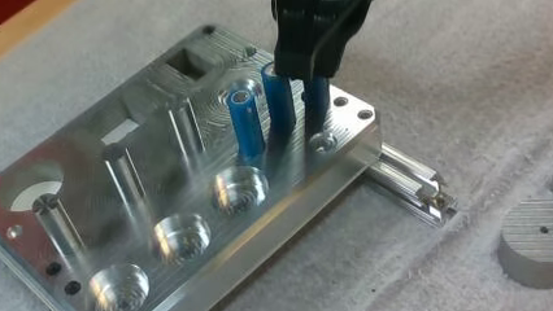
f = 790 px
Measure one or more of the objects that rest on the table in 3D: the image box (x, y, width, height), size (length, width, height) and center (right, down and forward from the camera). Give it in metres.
metal cylinder: [32, 194, 51, 64], [0.016, 0.016, 0.100], [-0.131, 0.065, 0.507] m
metal cylinder: [103, 145, 42, 61], [0.016, 0.014, 0.099], [-0.094, 0.034, 0.530] m
metal cylinder: [167, 98, 37, 60], [0.018, 0.009, 0.097], [-0.056, 0.003, 0.552] m

